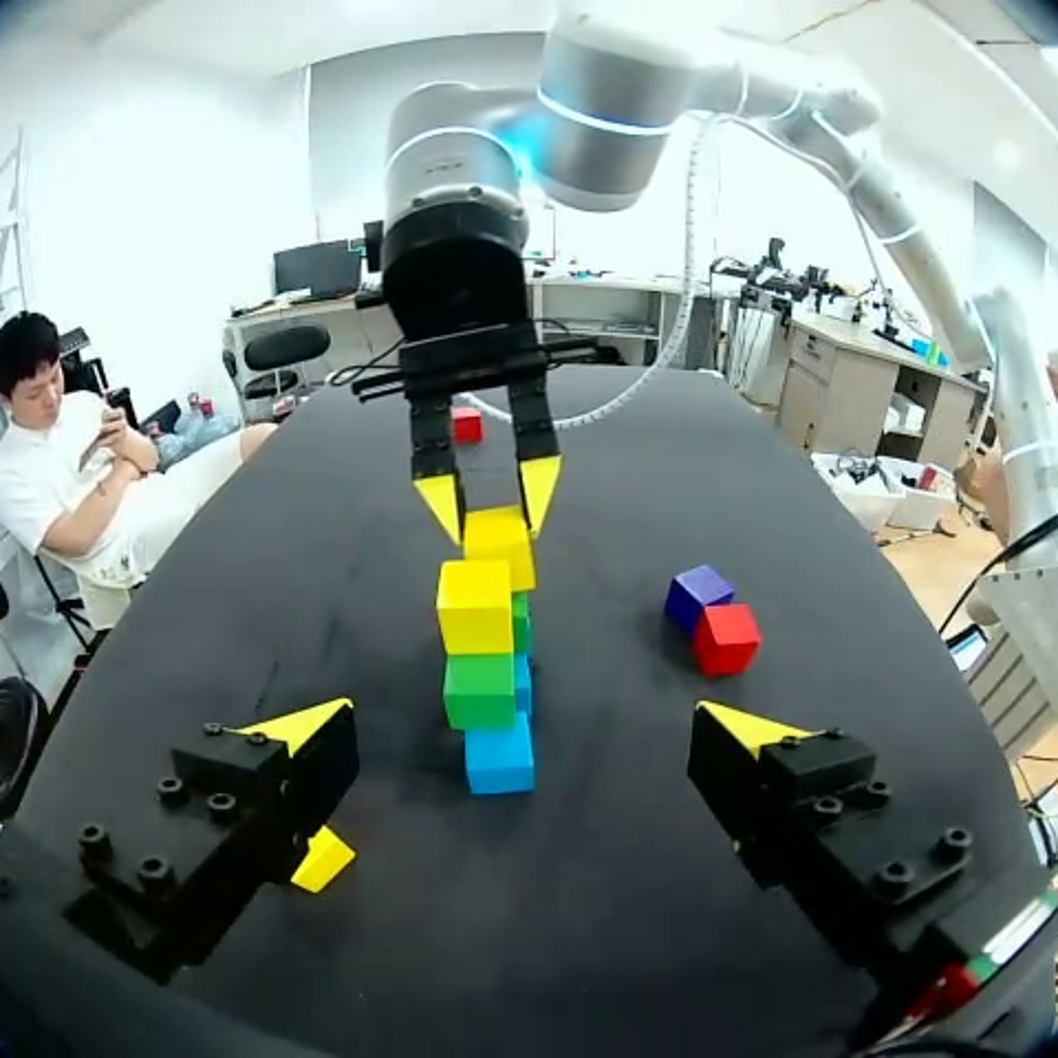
1. Reading this photo right to left, which comes first, the green cube at column 479, row 693 or the red cube at column 728, row 633? Format: JSON
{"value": "the red cube"}
2. Which way, left or right in the camera view, would the purple cube at column 699, row 589 need to slide to close the horizontal gap with the green cube at column 479, row 693? Format: JSON
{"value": "left"}
3. Would a gripper entering from the right border of the photo reach the red cube at column 728, row 633 sooner than one entering from the left border? Format: JSON
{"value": "yes"}
4. Which way should the purple cube at column 699, row 589 slide to reach the nearer side edge of the photo, left or right? Format: JSON
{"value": "right"}
